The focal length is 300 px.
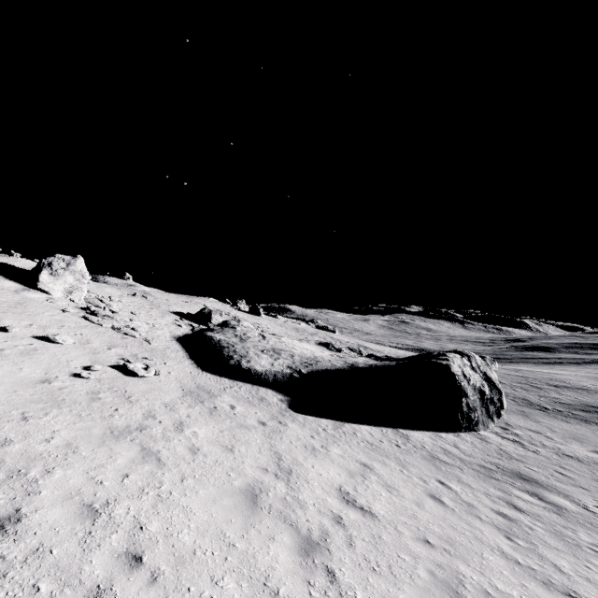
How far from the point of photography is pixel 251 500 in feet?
21.7

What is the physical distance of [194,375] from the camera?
54.5 feet

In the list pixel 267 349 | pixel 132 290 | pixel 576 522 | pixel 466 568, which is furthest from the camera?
pixel 132 290

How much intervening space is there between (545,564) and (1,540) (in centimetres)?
1048

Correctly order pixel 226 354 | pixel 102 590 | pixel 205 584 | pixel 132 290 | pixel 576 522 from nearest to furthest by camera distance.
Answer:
pixel 102 590 → pixel 205 584 → pixel 576 522 → pixel 226 354 → pixel 132 290

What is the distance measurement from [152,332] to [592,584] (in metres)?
23.8

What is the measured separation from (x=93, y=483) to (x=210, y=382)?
10.3 meters

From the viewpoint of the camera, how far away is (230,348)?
69.8 feet

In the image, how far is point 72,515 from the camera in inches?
193

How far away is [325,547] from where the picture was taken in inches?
225

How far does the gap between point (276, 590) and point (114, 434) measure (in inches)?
230

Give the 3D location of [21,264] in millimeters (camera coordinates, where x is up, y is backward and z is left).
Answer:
(2704, -23703, 21962)

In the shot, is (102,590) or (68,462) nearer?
(102,590)

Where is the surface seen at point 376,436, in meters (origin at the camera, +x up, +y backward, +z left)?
(-6.76, -14.66, -3.78)

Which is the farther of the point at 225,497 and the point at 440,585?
the point at 225,497

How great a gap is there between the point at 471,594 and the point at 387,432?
10939 millimetres

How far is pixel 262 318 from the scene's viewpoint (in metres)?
64.3

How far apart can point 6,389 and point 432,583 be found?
1176 cm

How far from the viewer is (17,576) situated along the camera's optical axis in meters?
3.75

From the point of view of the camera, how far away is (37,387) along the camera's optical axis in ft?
31.1

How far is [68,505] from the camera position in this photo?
16.8ft

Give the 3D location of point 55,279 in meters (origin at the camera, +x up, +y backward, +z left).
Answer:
(1.35, -21.02, 17.11)

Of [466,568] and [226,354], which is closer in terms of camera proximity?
[466,568]
